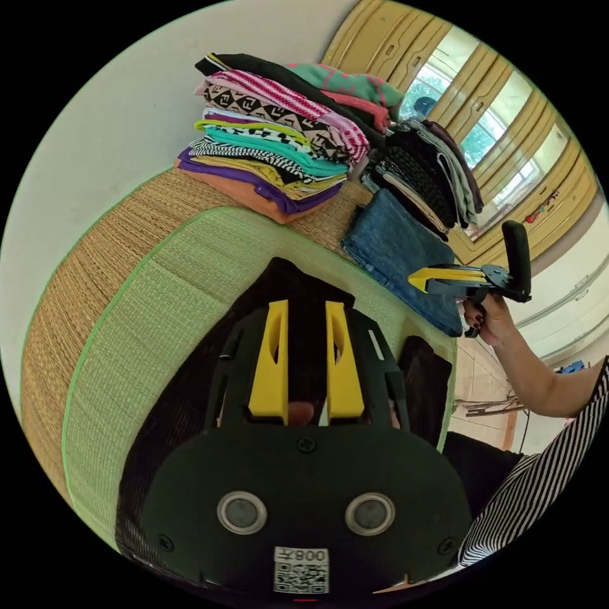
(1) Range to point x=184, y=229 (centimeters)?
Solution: Roughly 31.4 centimeters from the viewpoint.
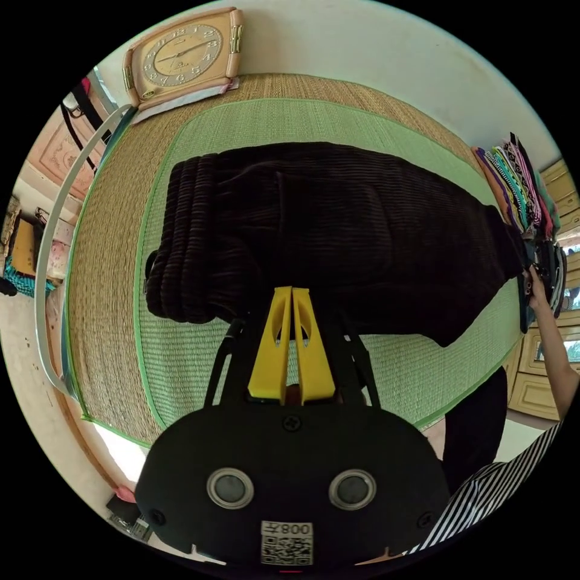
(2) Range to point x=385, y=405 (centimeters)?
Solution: Roughly 20.9 centimeters from the viewpoint.
